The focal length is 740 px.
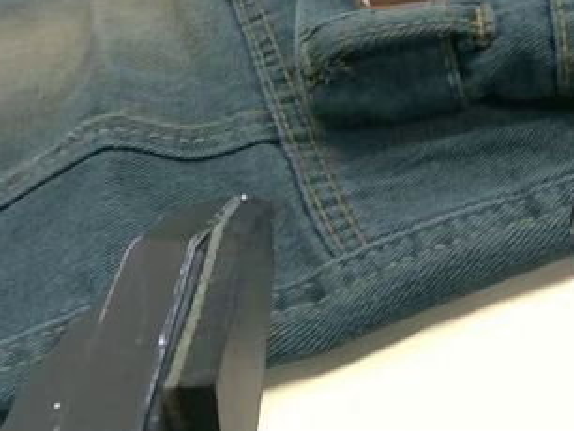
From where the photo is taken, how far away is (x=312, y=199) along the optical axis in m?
0.187

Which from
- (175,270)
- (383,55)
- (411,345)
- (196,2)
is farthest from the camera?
(196,2)

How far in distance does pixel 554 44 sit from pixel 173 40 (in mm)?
123

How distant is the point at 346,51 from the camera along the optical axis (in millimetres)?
190

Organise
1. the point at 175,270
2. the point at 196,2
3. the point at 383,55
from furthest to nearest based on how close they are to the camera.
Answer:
the point at 196,2, the point at 383,55, the point at 175,270

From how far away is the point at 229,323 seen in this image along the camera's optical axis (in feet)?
0.216

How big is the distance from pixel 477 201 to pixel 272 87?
0.077m

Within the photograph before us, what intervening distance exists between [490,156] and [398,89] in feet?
0.103

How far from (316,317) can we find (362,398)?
20 mm

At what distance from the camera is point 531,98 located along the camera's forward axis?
0.188m

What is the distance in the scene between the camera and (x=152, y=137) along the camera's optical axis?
21.6 centimetres

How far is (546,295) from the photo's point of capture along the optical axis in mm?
152

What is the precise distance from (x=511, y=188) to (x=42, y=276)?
0.390 ft

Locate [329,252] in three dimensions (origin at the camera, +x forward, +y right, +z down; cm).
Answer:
(17.3, 1.0, 0.9)

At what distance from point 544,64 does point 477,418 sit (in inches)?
3.68

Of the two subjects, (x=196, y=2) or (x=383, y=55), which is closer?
(x=383, y=55)

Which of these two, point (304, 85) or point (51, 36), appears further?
point (51, 36)

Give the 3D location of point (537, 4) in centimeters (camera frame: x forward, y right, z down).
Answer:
(18.7, 6.5, -5.5)

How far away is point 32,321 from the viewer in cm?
18.2

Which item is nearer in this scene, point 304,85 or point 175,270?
point 175,270

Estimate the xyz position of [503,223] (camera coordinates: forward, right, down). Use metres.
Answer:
(0.162, 0.048, 0.002)

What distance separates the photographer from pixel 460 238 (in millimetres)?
161

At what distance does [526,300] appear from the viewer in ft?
0.499
